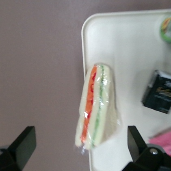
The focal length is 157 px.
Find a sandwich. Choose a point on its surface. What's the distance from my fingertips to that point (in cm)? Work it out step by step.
Where the fingertips would meet: pixel (83, 127), depth ≈ 15.5 cm
Sandwich: pixel (95, 106), depth ≈ 28.6 cm
Ahead = object depth - fingertip depth = 28.6 - 15.5 = 13.1 cm
Right of the fingertips ≈ 1.5 cm
Down from the fingertips ≈ 0.6 cm
Distance = √(ahead² + right² + down²) = √(13.1² + 1.5² + 0.6²) = 13.2 cm
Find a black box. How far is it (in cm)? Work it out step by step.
Location: (163, 90)
Opposite edges: (154, 109), (170, 75)
Apparent size = √((170 - 154)² + (109 - 75)²) = 38 px
True size ≈ 7.2 cm
Distance from the camera = focal length × true size / apparent size = 157 × 7.2 / 38 = 29.7 cm
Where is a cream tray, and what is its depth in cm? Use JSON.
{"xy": [123, 53], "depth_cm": 30.7}
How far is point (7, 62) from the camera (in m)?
0.333
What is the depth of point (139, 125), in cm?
34.1
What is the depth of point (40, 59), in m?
0.325
